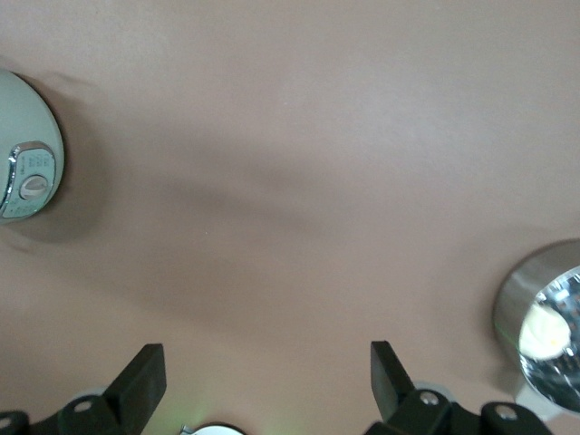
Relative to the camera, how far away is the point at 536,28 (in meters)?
0.45

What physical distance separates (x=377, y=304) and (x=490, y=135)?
0.30 metres

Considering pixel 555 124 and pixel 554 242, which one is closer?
pixel 555 124

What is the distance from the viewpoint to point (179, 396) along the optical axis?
660 millimetres

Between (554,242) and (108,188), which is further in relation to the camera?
(108,188)

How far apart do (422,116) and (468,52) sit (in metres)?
0.10

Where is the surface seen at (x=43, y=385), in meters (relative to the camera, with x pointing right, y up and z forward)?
(-0.497, -0.333, 0.695)

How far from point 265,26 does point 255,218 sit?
0.28m

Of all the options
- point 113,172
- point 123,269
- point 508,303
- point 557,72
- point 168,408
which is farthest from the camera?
point 168,408

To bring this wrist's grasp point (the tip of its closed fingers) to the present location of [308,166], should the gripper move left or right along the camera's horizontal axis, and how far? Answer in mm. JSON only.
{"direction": "right", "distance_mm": 35}

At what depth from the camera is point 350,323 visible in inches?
22.83

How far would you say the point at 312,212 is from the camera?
544 millimetres

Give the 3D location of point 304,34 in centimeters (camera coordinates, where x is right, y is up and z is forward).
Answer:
(1.6, 25.8, 48.8)

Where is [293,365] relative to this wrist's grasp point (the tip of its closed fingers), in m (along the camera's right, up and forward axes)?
(0.012, -0.197, 0.449)

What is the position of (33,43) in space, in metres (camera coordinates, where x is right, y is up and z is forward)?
(-0.401, 0.271, 0.539)

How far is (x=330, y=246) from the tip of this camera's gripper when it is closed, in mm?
396

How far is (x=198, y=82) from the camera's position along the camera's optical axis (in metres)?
0.52

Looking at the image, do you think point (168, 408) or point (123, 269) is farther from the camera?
point (168, 408)

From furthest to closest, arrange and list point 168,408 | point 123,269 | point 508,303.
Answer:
point 168,408 → point 123,269 → point 508,303

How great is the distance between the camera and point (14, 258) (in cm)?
63.3

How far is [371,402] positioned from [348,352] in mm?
107

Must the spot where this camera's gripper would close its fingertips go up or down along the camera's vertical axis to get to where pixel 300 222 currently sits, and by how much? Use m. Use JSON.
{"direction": "up", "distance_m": 0.054}

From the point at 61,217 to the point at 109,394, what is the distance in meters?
0.60

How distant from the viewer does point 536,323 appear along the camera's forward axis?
1.636ft

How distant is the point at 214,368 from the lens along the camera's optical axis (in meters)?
0.64

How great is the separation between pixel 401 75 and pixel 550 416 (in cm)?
53.7

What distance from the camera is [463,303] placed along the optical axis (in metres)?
0.55
